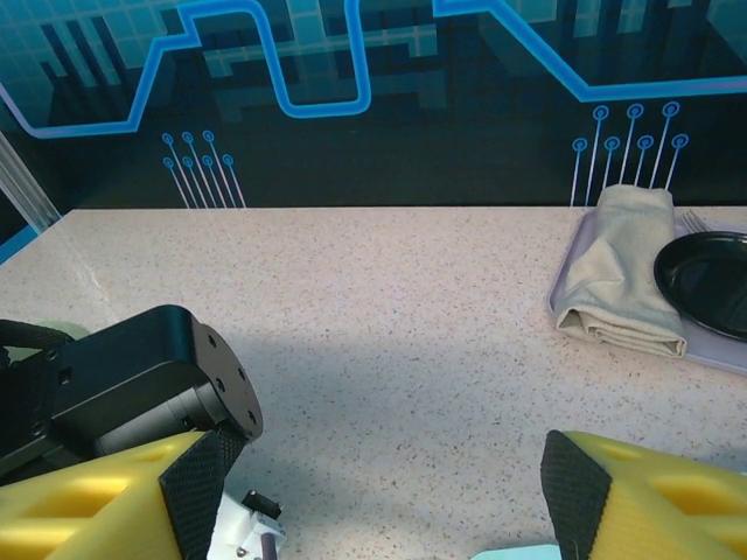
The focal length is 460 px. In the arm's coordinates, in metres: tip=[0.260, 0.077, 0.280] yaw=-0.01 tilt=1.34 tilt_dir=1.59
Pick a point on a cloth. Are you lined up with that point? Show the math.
Cloth: pixel (613, 303)
Going straight down, the gripper lands: below the image
Gap right in the image ~ 0.191 m
Gap up in the image ~ 0.274 m
Image right, in the arm's axes = (cos(yaw), sin(yaw)) = (cos(-0.01), sin(-0.01)) = (1.000, -0.010)
Image up, in the arm's axes = (-sin(yaw), cos(yaw)) = (0.010, 1.000)
Move = gap right * image right + gap up * image up = 0.191 * (1.000, -0.010) + 0.274 * (0.010, 1.000) = (0.194, 0.272) m
New position = tip + move = (0.260, 0.077) + (0.194, 0.272) = (0.454, 0.349) m
Length of the move = sqrt(0.194**2 + 0.272**2) = 0.334 m
Lined up (within 0.02 m)? 0.334 >= 0.02, so no
